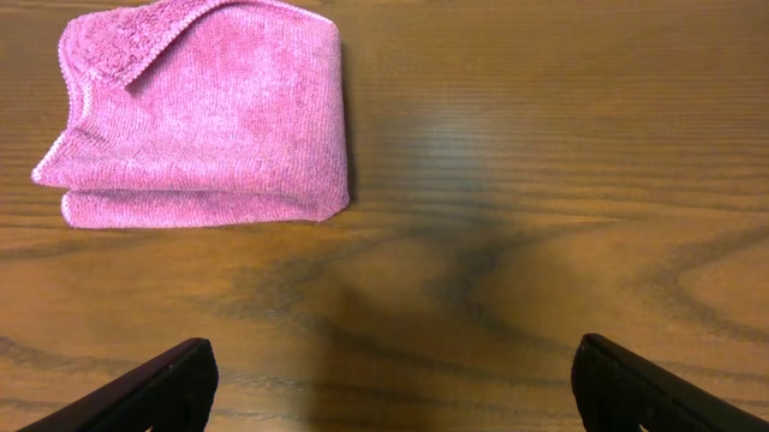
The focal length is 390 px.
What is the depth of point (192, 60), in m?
0.20
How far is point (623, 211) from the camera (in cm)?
21.6
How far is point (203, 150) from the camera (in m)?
0.19
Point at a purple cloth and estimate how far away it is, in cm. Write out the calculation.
Position in the image: (198, 144)
Endpoints: (69, 117), (343, 108)
Apparent size = √((343 − 69)² + (117 − 108)²) = 274 px
True size ≈ 14.6 cm
Depth = focal length × true size ÷ apparent size = 390 × 14.6 ÷ 274 = 20.8 cm
